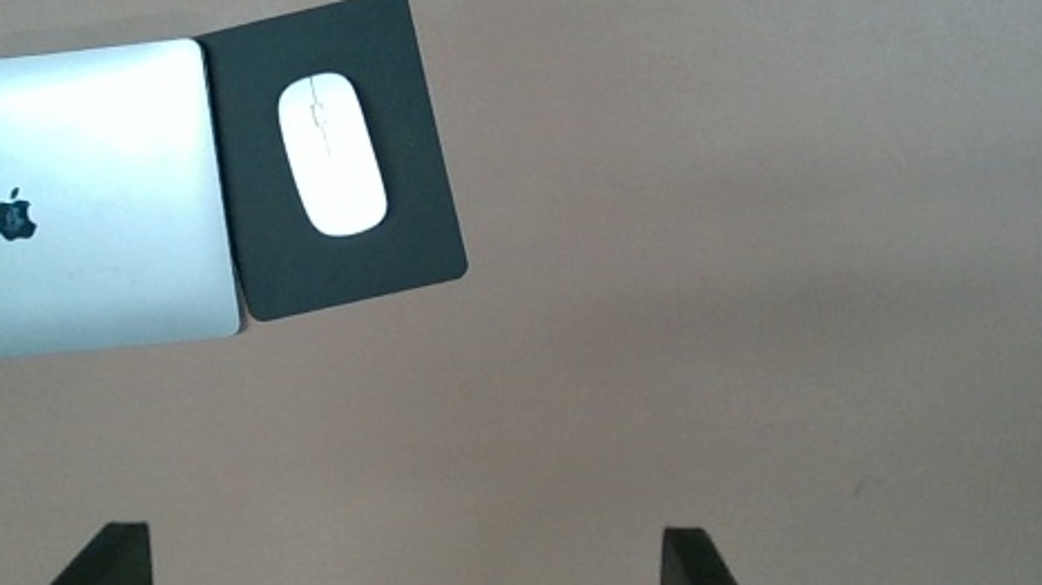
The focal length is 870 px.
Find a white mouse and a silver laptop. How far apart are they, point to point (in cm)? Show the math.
White mouse: pixel (322, 117), depth ~ 59.4 cm
Silver laptop: pixel (18, 206), depth ~ 60.8 cm
Difference across the image ~ 22.6 cm
Depth difference = 60.8 - 59.4 = 1.4 cm
Total distance = sqrt(difference across the image**2 + depth difference**2) = sqrt(22.6**2 + 1.4**2) = 22.6 cm
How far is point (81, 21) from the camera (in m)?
0.600
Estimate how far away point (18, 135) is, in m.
0.601
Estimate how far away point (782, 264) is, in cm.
62.8
